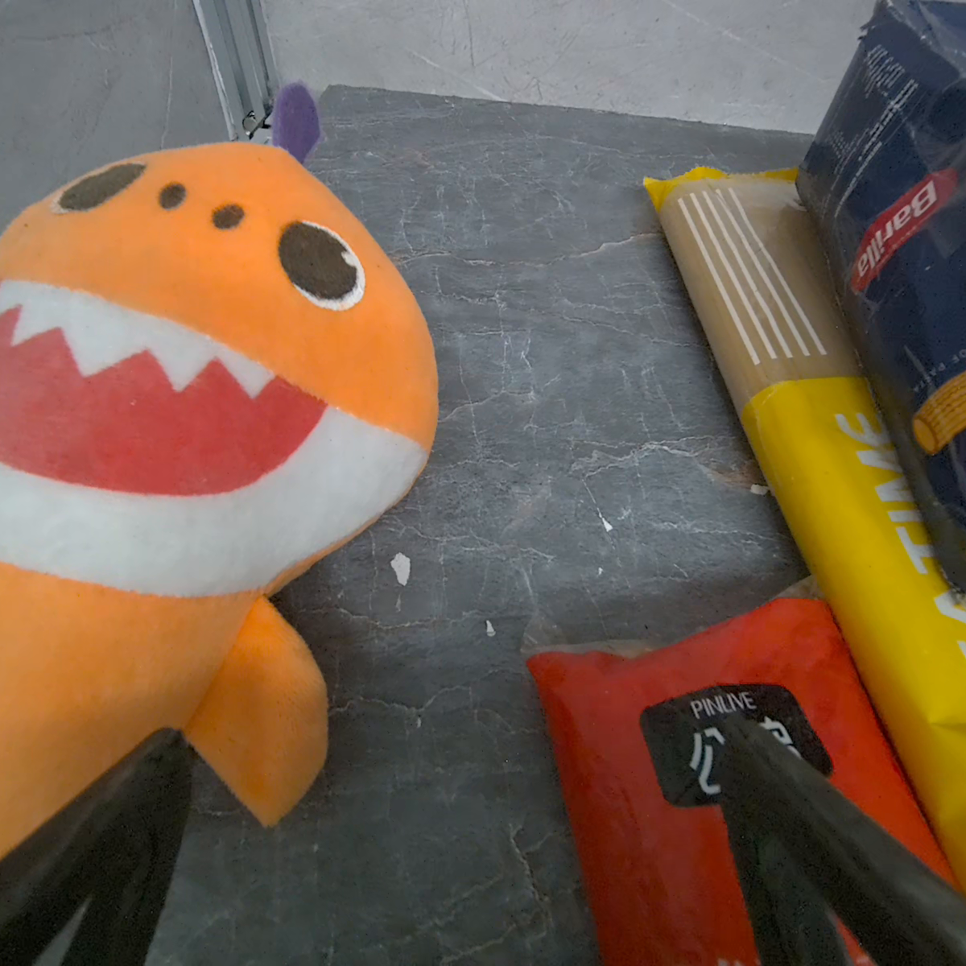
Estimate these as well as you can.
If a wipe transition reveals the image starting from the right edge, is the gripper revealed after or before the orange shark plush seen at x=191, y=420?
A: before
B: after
A
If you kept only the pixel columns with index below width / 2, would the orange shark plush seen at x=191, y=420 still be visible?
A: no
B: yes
B
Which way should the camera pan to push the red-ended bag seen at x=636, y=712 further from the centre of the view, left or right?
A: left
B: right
A
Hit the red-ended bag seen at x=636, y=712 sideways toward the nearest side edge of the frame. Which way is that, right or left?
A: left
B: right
B
